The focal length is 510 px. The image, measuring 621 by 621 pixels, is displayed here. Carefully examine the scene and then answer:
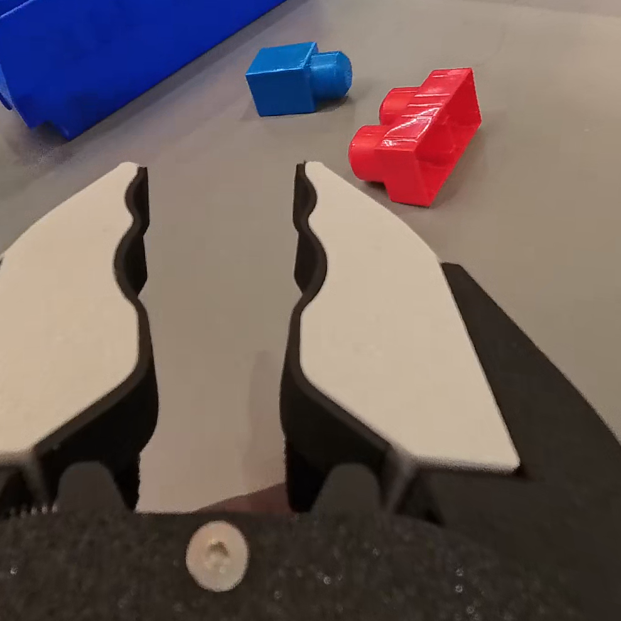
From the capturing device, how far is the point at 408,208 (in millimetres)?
235

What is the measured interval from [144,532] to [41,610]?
0.011m

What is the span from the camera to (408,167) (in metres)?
0.216

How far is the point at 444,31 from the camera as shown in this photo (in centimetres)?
31.6

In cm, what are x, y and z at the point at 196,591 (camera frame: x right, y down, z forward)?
(-1.1, 2.5, 5.2)

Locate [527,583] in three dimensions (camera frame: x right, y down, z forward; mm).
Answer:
(19, 24, 58)

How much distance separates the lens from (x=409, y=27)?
12.91 inches

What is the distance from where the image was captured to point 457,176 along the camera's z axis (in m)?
0.240

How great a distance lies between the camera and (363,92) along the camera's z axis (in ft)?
0.972

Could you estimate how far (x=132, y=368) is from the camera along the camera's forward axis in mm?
72

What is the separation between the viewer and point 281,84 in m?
0.282

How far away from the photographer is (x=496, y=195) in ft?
0.749

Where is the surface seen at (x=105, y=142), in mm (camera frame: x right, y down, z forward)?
(-150, -124, 333)
